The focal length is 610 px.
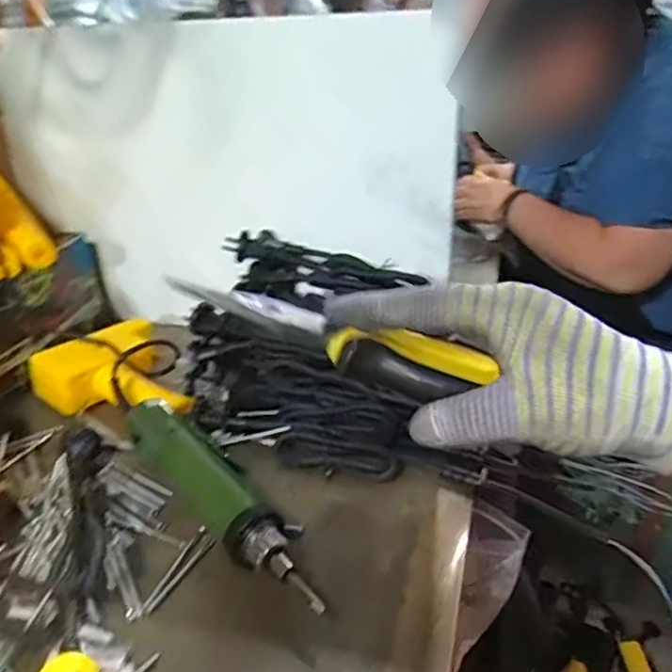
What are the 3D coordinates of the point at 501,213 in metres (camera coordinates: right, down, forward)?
(0.266, -0.198, 0.989)

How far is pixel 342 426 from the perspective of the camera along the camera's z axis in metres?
0.520

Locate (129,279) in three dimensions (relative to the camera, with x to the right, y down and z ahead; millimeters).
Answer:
(-243, -67, 720)

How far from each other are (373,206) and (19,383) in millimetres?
392

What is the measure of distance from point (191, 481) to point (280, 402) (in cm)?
12.2

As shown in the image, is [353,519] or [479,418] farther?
[353,519]

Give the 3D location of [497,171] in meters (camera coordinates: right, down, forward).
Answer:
(0.323, -0.329, 1.231)

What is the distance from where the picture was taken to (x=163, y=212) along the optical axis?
69.0 centimetres

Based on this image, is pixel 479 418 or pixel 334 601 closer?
pixel 479 418

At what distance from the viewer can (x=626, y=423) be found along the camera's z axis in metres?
0.261

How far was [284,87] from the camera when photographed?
59.4 centimetres

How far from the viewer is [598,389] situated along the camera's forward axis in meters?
0.263

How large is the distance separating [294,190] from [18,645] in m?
0.470

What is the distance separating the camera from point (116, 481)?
49.1cm

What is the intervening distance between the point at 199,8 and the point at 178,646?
0.824m

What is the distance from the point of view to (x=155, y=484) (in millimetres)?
488

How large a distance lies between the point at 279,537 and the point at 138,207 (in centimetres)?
43.8

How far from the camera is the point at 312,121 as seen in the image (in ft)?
1.991

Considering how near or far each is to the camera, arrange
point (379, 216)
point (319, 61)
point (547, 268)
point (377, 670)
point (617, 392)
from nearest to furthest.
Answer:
point (617, 392) < point (377, 670) < point (319, 61) < point (379, 216) < point (547, 268)

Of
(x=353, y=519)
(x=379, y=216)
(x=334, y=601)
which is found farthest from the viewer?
(x=379, y=216)

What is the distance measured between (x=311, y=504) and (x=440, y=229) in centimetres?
29.5

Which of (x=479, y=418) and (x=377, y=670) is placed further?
(x=377, y=670)

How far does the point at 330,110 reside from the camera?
1.941ft
